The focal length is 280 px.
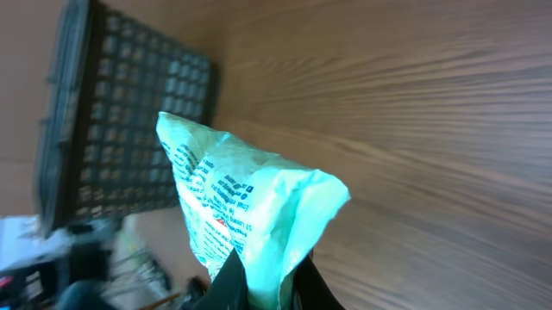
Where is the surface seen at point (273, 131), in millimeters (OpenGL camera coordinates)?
(0, 40, -499)

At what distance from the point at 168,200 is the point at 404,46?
518 millimetres

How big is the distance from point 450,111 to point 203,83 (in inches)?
18.19

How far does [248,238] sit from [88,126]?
477mm

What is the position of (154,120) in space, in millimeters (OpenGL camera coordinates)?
(-227, 63, -534)

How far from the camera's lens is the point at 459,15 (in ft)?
1.02

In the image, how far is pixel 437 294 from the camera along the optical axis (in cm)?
29.7

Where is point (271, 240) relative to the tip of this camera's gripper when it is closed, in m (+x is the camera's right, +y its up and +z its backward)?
(0.000, 0.012, 0.023)

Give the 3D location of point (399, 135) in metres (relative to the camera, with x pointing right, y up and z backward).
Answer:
(0.155, 0.022, -0.343)

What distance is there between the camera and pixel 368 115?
0.37 metres

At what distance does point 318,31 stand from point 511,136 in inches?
11.87

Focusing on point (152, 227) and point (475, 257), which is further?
point (152, 227)

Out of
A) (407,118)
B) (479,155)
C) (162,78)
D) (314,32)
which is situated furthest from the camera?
(162,78)

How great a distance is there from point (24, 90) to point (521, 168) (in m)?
0.96

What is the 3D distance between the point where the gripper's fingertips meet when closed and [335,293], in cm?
33.9

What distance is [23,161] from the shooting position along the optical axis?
70.1cm

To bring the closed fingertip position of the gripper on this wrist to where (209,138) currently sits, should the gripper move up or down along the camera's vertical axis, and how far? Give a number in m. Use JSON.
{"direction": "up", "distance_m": 0.042}

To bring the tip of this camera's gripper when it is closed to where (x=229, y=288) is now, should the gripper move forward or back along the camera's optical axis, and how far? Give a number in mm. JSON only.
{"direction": "back", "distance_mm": 32}

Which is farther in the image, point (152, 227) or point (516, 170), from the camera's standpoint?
point (152, 227)

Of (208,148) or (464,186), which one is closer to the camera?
(208,148)

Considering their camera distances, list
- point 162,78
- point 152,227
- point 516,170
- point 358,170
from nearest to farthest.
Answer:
point 516,170
point 358,170
point 162,78
point 152,227

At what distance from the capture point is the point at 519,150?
26.2cm

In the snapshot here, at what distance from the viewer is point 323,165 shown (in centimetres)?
41.8

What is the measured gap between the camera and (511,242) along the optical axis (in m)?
0.26

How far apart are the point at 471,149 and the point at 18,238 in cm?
310.6

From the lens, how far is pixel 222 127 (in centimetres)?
61.5

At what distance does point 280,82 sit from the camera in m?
0.50
